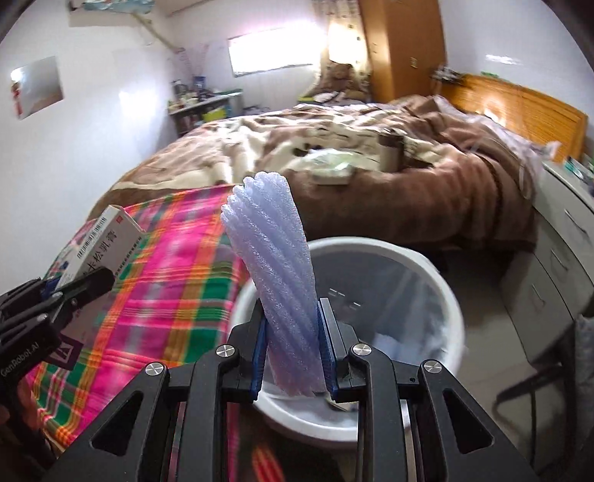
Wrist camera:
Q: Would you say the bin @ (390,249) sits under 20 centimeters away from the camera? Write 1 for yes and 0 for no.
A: 0
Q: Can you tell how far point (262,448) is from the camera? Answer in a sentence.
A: The camera is separated from point (262,448) by 17.8 centimeters.
